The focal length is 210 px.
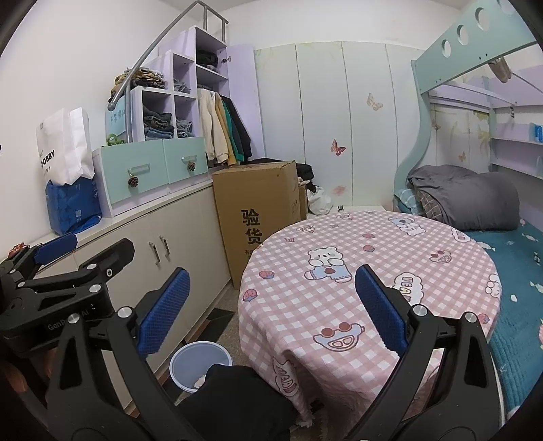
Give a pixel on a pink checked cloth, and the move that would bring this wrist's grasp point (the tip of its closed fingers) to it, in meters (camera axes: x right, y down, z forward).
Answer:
(390, 262), offset (0.227, 0.067, 0.222)

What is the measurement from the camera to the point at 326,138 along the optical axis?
1.574m

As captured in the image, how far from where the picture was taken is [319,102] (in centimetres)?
149.4

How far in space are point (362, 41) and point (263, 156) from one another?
136.4cm

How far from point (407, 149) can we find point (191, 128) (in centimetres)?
162.7

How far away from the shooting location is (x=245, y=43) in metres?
1.461

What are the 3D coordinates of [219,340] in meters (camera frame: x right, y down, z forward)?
(-0.289, 0.708, 0.939)

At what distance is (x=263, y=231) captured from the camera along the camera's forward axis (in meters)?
1.177

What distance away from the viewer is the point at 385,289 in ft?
0.271

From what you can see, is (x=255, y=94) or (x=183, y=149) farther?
(x=255, y=94)

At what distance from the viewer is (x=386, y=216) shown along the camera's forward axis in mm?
574

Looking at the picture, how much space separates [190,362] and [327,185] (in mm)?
1553

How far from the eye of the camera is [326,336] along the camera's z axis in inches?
8.60

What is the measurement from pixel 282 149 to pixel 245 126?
1.201ft

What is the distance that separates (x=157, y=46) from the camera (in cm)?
108.8

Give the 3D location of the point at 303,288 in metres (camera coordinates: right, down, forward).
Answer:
(0.051, 0.131, 0.324)

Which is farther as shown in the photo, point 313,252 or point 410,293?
point 313,252

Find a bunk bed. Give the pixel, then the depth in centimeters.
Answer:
(424, 126), 126.7 centimeters

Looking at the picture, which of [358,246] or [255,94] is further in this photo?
[255,94]
